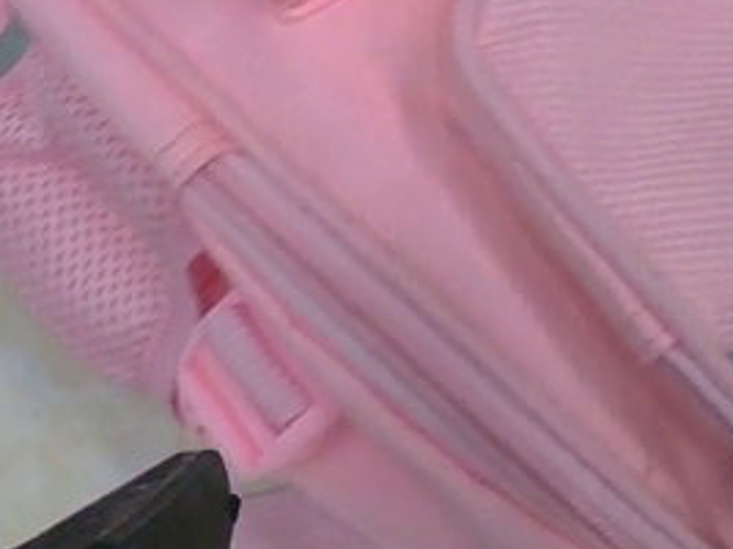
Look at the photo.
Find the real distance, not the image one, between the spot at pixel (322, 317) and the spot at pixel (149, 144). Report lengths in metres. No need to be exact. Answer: 0.05 meters.
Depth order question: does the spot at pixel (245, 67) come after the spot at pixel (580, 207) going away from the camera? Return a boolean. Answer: True
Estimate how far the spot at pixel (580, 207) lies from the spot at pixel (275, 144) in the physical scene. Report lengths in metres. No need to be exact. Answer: 0.06 meters.
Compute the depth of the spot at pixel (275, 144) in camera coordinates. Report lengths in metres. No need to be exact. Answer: 0.23 meters.
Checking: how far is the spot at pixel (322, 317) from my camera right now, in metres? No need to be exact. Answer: 0.22 meters.
